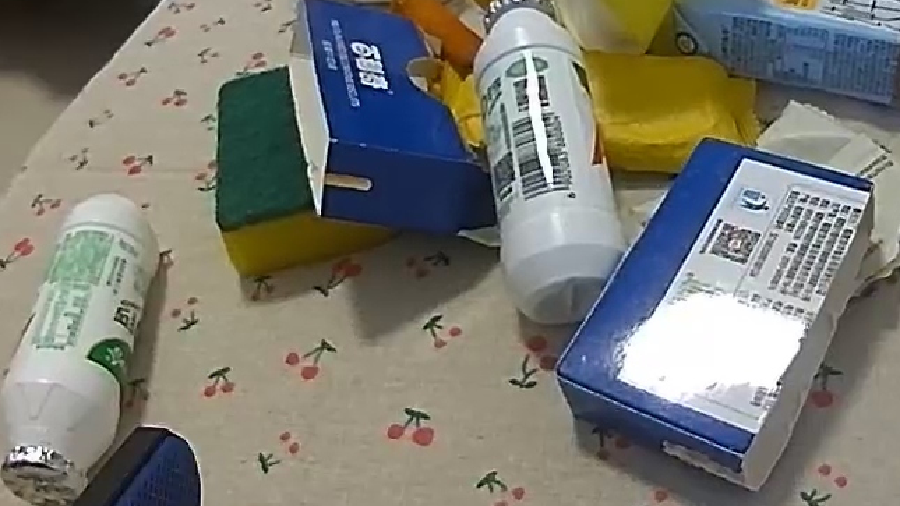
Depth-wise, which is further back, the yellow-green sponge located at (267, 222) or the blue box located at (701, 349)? The yellow-green sponge lies farther out.
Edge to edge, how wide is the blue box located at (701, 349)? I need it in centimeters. 6.0 centimeters wide.
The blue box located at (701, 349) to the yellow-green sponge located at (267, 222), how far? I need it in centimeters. Roughly 14.5 centimeters.
